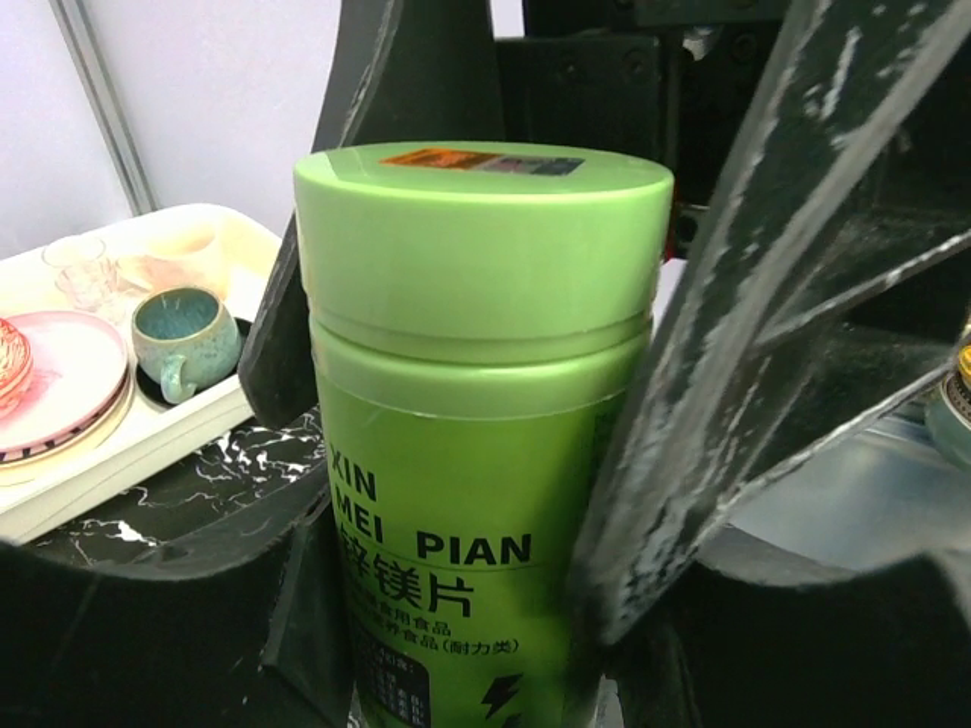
Does the green cylindrical bottle located at (x=480, y=273) lie closer than 13 centimeters to the tips of the claw?
Options: Yes | No
-> Yes
How far am I from the lid located at (x=449, y=251), measured at the fingertips?
Options: 9 centimeters | 27 centimeters | 16 centimeters
-> 9 centimeters
